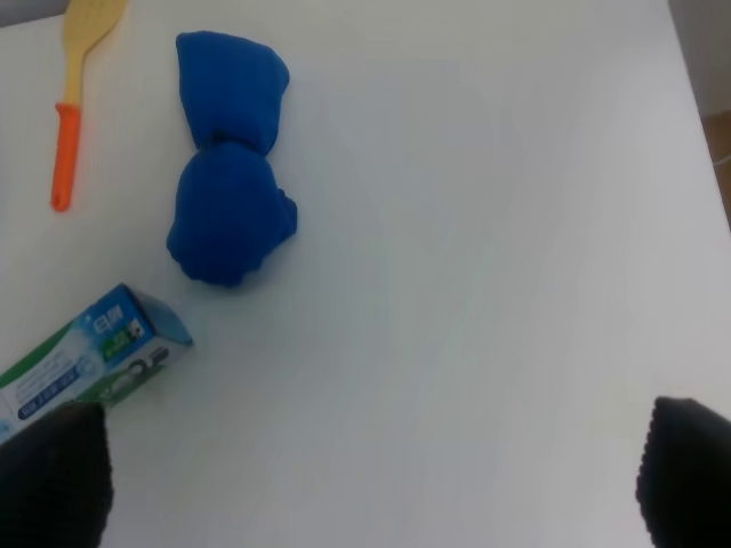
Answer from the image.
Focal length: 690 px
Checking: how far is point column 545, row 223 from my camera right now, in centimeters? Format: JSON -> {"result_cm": 46}
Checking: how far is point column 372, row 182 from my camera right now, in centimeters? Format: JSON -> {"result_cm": 48}
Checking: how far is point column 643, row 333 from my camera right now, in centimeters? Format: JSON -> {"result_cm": 43}
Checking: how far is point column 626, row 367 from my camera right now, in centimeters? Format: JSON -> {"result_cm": 43}
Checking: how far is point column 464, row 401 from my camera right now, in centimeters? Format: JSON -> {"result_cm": 44}
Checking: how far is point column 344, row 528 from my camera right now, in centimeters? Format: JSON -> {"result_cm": 43}
